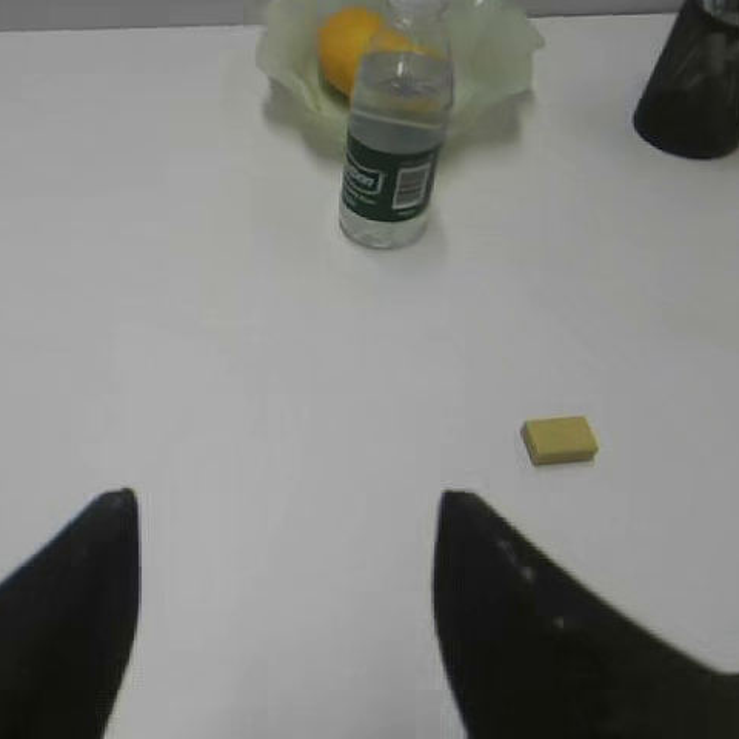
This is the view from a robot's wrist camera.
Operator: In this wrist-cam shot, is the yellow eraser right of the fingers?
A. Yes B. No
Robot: A
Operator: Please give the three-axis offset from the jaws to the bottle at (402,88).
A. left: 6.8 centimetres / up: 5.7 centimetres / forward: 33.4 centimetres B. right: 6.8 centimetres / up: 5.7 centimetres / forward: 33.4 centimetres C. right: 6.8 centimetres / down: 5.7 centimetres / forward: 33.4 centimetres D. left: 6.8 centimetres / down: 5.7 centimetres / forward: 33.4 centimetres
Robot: B
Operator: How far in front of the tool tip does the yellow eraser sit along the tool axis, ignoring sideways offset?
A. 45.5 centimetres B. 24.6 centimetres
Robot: B
